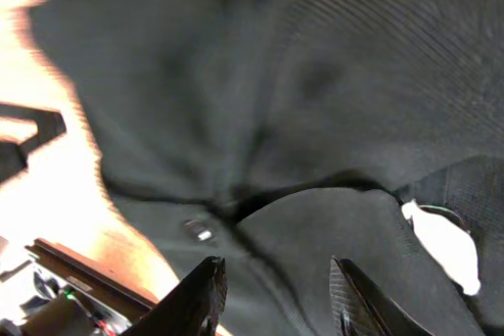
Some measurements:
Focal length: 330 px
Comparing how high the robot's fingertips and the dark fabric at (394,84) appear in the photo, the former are lower.
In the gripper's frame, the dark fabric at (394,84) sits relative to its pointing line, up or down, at 0.044 m up.
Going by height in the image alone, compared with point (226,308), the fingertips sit higher.
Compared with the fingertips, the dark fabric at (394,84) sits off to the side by 0.041 m to the right.
